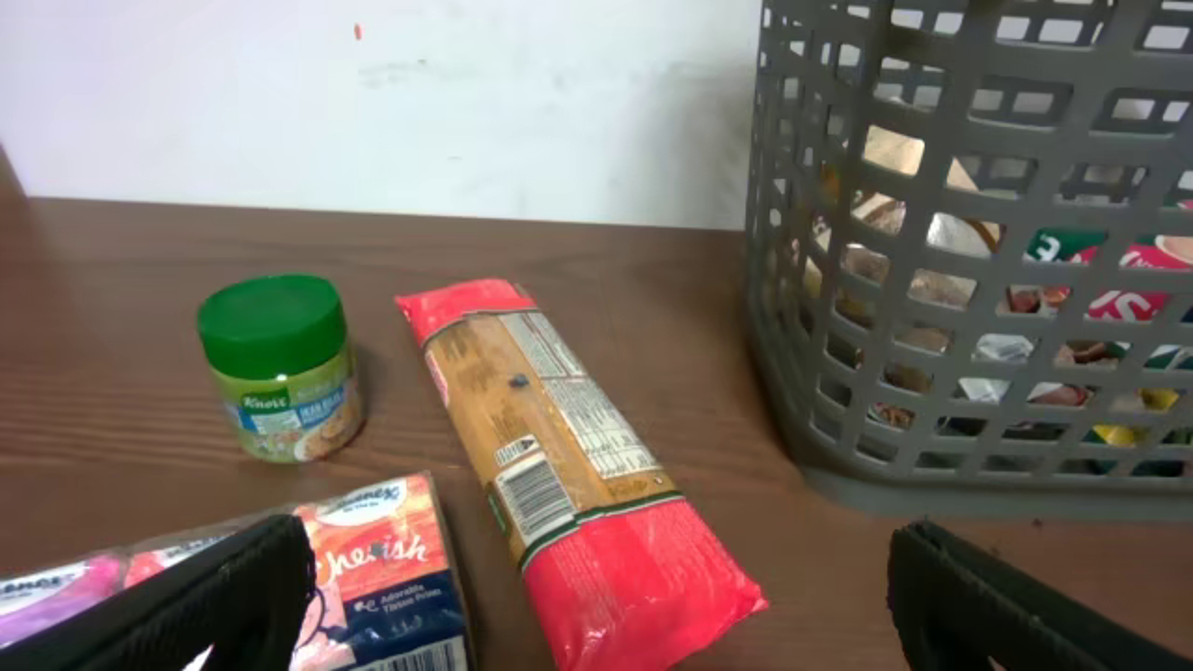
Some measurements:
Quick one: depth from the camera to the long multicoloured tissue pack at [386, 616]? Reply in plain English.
The camera is 20.1 cm from the long multicoloured tissue pack at [386, 616].
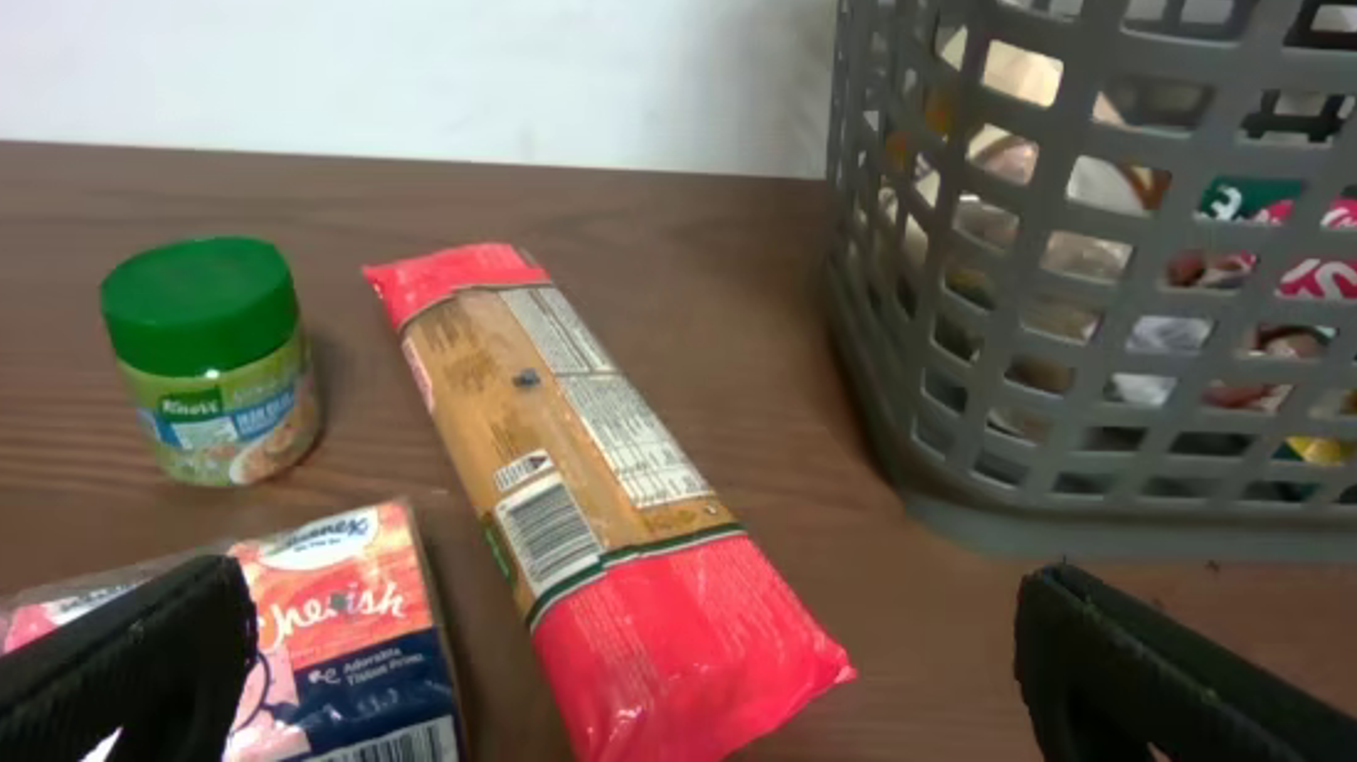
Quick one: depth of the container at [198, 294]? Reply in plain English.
The camera is 29.0 cm from the container at [198, 294].
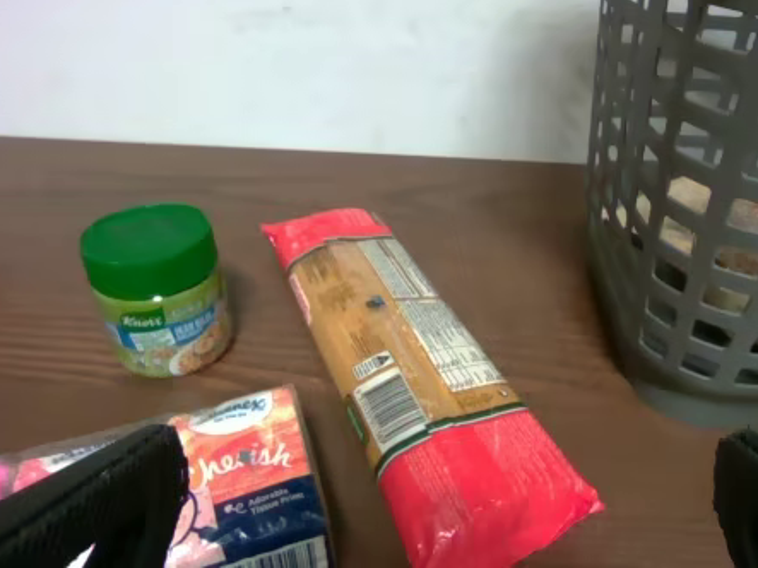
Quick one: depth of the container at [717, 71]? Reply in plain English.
The camera is 21.1 cm from the container at [717, 71].
